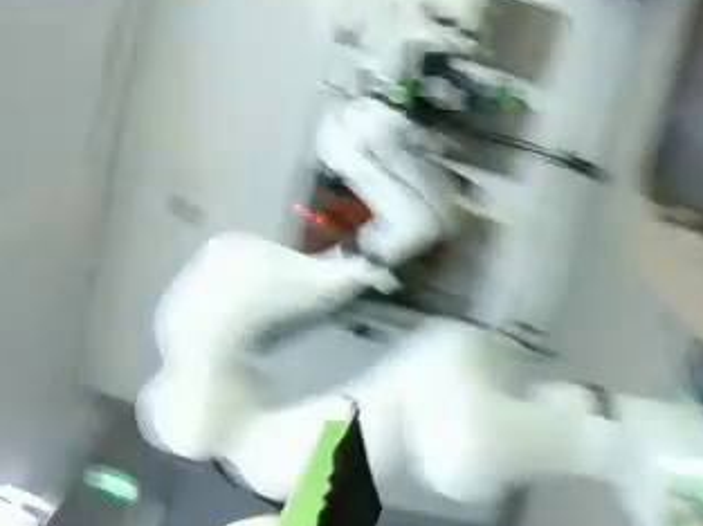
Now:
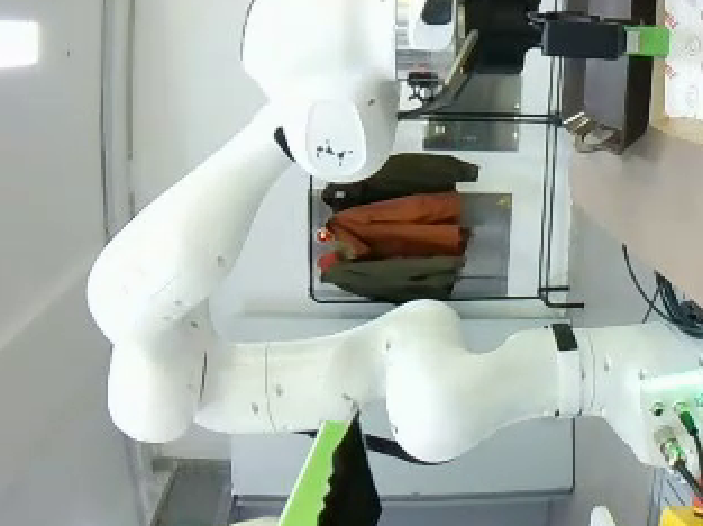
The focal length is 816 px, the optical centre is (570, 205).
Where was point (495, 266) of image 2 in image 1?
[465, 286]
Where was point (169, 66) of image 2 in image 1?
[197, 8]
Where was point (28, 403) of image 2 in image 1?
out of view
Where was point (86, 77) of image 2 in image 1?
out of view
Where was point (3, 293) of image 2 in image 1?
out of view
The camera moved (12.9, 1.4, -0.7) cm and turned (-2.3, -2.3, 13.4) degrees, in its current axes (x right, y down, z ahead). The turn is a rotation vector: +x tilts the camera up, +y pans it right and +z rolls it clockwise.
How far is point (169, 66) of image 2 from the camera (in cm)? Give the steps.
Match in image 1: (197, 8)
Lens distortion: too large to triangulate
Estimated depth ≈ 390.3 cm
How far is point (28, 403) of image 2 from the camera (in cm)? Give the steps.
Match in image 1: out of view, so can't triangulate
Estimated depth ≈ 268.0 cm
